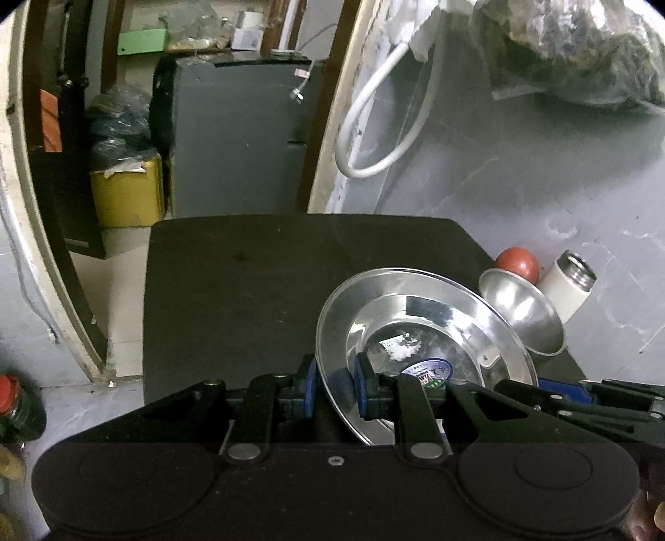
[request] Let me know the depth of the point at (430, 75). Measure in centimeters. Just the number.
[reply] 43.0
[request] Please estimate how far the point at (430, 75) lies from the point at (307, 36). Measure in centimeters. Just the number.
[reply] 104.5
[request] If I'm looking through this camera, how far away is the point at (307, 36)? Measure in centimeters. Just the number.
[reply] 107.4
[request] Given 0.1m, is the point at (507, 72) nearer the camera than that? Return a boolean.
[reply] false
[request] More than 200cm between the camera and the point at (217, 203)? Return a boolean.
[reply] false
